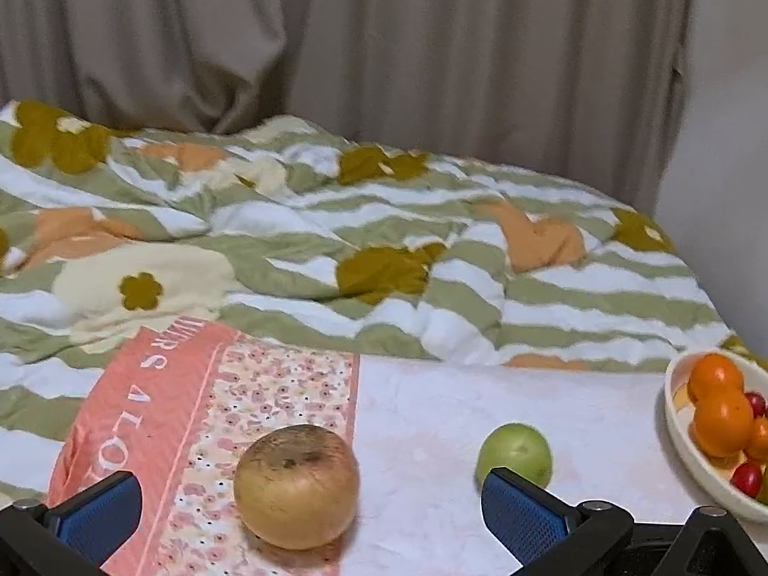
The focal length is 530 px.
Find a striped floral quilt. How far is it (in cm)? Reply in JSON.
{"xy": [285, 243], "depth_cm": 88.1}
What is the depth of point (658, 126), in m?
1.131
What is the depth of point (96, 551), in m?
0.111
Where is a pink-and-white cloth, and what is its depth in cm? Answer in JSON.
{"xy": [455, 414], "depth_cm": 38.8}
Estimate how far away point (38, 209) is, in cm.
87.7
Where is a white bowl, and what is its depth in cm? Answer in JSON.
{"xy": [687, 457], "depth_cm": 33.0}
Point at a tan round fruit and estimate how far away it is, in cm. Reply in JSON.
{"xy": [297, 487], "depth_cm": 27.0}
